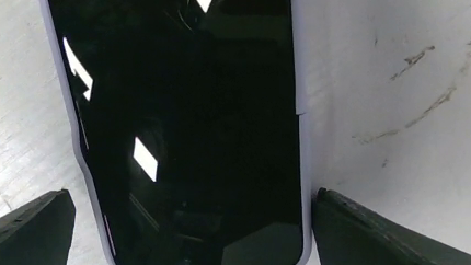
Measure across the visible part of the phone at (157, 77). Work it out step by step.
Physical size: about 7.4 cm
Edge pixels: (61, 85), (293, 68)
Size in the image = sqrt((293 - 61)^2 + (85 - 68)^2) = 233 px
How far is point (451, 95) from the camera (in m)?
0.133
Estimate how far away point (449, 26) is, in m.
0.126
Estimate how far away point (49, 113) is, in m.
0.151
